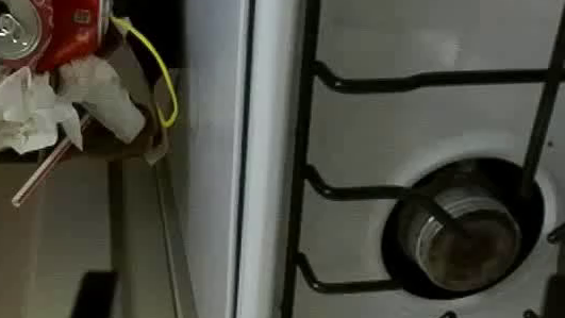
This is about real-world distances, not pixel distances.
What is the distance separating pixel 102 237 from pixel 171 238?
0.103m

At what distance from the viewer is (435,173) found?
1.518 feet

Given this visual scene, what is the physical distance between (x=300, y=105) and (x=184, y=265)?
1.343 ft

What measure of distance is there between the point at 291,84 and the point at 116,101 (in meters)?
0.281

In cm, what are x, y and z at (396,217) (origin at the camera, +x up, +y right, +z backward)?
(-3.5, 6.5, -46.7)

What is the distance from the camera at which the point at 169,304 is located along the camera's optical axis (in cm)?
81.0

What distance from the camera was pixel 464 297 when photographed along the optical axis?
1.646 ft

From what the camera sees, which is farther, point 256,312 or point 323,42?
point 256,312

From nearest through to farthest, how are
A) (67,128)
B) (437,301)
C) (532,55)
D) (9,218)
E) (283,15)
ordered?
(283,15), (532,55), (437,301), (67,128), (9,218)

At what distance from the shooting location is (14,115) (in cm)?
61.2

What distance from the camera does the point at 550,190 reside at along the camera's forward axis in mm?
474

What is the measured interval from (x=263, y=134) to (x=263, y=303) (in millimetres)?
110

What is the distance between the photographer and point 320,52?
0.400m

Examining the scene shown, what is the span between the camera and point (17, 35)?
574 millimetres

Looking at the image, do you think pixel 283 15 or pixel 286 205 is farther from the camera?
pixel 286 205

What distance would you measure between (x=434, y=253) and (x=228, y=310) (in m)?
0.129

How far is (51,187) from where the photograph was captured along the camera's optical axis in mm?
999

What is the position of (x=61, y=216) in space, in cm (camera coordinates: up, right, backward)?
(-7.1, -27.6, -94.7)

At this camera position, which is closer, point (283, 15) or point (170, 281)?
point (283, 15)

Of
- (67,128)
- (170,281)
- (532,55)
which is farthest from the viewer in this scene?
(170,281)

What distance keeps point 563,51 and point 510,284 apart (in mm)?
155

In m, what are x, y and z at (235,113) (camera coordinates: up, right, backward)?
(0.024, -0.026, -0.424)

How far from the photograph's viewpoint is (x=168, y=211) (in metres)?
0.878
